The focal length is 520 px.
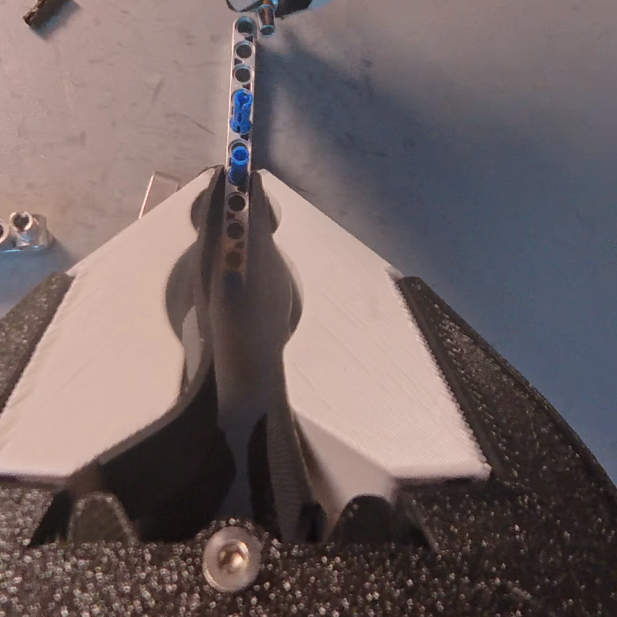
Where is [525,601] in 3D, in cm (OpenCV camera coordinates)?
(2.0, 2.7, 5.8)

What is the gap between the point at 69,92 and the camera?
5.33 inches

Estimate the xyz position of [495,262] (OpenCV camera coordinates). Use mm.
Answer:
(59, -18, 177)

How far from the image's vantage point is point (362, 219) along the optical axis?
16.3 cm

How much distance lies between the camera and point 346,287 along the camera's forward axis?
9.6cm

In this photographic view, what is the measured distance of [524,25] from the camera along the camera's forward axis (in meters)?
0.189

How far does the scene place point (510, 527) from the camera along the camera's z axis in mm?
67

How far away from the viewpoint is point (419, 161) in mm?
171

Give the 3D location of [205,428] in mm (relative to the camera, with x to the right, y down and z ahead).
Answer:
(-29, 30, 142)

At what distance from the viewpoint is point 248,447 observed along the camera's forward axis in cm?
14.7

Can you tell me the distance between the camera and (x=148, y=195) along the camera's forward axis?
14.0 cm

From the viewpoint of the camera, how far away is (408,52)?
0.567ft
